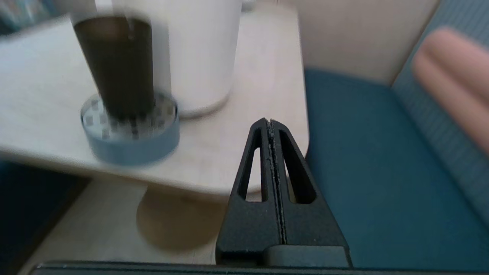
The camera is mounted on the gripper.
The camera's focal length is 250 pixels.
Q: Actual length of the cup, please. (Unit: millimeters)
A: about 124 mm
